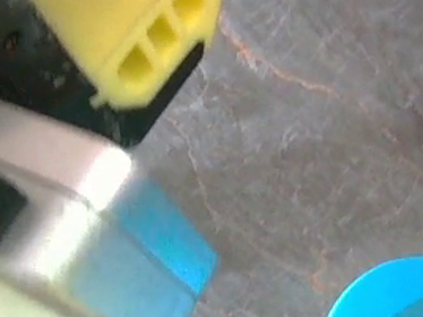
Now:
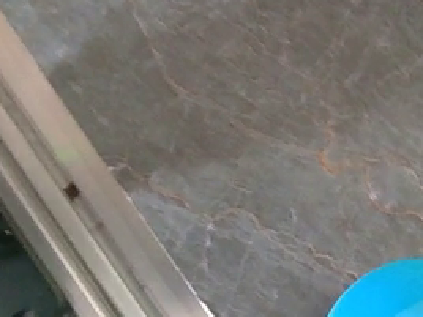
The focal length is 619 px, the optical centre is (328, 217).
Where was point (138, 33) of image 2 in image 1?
[190, 168]
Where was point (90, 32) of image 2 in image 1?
[156, 163]
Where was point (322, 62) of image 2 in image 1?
[323, 204]
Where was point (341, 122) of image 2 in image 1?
[331, 252]
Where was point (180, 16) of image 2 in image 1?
[223, 158]
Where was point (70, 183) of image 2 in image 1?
hidden
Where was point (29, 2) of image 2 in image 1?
hidden
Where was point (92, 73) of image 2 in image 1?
hidden
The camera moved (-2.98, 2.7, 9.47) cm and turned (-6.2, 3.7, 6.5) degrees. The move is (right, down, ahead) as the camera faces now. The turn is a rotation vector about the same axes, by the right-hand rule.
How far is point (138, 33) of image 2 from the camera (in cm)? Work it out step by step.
Same point in image 1: (190, 168)
Lens distortion: small
With the camera's turn undone = (190, 168) rotated by (6.2, -3.7, -6.5) degrees = (137, 117)
Shift in y = 117 − 33 = 84 px
Pixels from centre = 117 − 217 = -100 px
Depth = (focal length × move down − pixels from centre × move ahead) / shift = (619 × 2.7 − (-100) × 9.47) / 84 = (1671.3 − (-947)) / 84 = 2618.3 / 84 = 31.2 cm
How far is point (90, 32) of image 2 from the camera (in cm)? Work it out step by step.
Same point in image 1: (156, 163)
Lens distortion: small
With the camera's turn undone = (156, 163) rotated by (6.2, -3.7, -6.5) degrees = (100, 116)
Shift in y = 116 − 32 = 84 px
Pixels from centre = 116 − 217 = -101 px
Depth = (focal length × move down − pixels from centre × move ahead) / shift = (619 × 2.7 − (-101) × 9.47) / 84 = (1671.3 − (-956.47)) / 84 = 2627.77 / 84 = 31.3 cm
